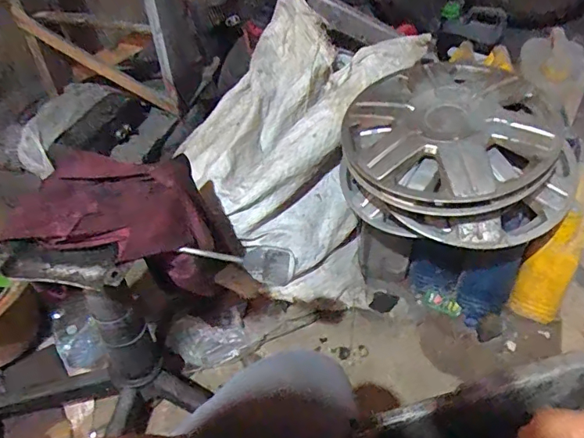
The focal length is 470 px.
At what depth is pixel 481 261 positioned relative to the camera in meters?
0.905

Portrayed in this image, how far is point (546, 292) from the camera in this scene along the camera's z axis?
85.7 centimetres

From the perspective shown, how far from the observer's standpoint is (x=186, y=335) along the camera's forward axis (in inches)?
35.80

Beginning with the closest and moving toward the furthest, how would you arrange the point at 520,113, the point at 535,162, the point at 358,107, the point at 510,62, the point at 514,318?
the point at 535,162, the point at 520,113, the point at 358,107, the point at 514,318, the point at 510,62

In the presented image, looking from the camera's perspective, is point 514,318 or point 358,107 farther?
point 514,318

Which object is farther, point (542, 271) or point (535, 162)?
point (542, 271)

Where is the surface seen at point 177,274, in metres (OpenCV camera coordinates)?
(-0.157, 0.075, 0.650)

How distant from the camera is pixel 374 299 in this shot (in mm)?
994

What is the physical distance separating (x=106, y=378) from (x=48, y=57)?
2.338ft

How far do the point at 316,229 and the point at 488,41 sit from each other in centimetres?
77.2

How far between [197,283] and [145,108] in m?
0.408

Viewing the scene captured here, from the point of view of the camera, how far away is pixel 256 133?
0.882 metres

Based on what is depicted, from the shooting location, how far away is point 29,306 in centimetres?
91.1

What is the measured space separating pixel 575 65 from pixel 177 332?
3.596 ft

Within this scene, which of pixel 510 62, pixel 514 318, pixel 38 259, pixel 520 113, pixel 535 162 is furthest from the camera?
pixel 510 62

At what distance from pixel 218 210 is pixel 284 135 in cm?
18.6

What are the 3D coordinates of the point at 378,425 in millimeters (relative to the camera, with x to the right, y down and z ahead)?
(64, 152, 343)

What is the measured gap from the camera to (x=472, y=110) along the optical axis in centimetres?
74.7

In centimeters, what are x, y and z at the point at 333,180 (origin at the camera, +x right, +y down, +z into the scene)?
(8.4, -7.8, 94.0)

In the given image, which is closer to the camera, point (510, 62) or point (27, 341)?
point (27, 341)

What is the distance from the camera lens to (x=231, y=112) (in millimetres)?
882

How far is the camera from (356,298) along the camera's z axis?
991 millimetres

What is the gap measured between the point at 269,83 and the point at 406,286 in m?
0.507
